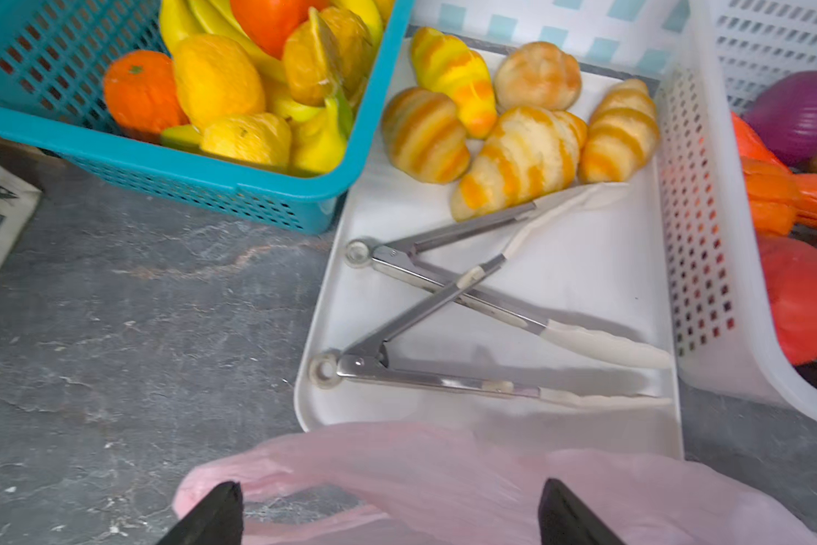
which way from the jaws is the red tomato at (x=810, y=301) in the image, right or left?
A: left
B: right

B

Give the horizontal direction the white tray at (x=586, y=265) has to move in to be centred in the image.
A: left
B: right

A

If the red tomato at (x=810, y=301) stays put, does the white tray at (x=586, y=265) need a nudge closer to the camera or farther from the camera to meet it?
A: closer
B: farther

A

